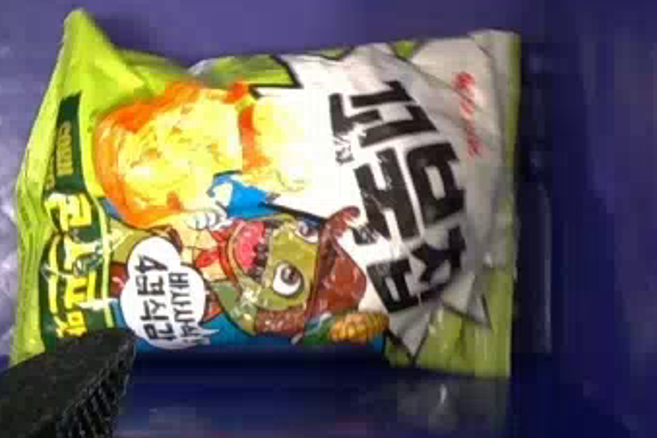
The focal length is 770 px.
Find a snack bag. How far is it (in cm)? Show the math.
Location: (309, 202)
Edge pixels: (18, 185), (514, 201)
Span in pixels = √((514 - 18)² + (201 - 185)²) = 496 px
Real span ≈ 23.3 cm
Distance from the camera = focal length · real span / span in pixels = 770 · 23.3 / 496 = 36.2 cm
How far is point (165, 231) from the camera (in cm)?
34.1
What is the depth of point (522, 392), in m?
0.35
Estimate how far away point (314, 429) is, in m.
0.31
